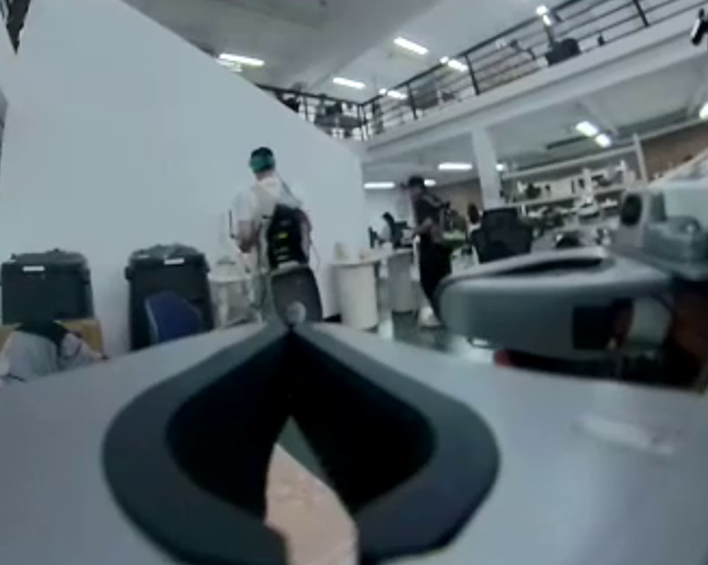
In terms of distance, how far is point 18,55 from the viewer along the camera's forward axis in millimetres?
1323

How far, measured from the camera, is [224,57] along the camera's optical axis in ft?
19.68

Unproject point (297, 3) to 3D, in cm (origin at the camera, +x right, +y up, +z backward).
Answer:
(-92.6, 555.8, -485.3)

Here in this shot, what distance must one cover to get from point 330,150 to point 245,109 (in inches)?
48.20

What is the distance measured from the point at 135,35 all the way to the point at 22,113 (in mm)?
1328

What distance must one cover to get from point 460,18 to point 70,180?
719.6 centimetres

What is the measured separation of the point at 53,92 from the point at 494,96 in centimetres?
509.6

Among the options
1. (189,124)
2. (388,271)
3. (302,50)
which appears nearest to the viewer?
(189,124)

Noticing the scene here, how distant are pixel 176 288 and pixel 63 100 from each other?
1920 mm

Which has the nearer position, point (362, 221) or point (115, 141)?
point (115, 141)

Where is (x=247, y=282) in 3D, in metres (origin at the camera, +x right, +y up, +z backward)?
(-0.882, -0.030, -2.718)

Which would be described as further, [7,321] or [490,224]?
[490,224]

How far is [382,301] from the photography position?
4302 mm

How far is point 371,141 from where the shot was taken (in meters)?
5.51

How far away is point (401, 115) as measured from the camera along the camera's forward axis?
17.549 ft

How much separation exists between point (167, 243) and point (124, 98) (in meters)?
1.40

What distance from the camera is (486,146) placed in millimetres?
4446

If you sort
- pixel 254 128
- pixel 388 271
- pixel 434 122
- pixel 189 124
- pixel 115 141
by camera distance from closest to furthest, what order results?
pixel 115 141
pixel 189 124
pixel 254 128
pixel 388 271
pixel 434 122

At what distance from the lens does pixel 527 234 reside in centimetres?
271.0

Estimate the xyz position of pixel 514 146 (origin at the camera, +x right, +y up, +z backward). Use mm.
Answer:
(3259, 2428, -5902)

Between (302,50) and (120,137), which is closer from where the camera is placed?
(120,137)

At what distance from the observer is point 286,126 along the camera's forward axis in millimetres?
3308

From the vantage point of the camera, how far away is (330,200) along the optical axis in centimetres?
382.0
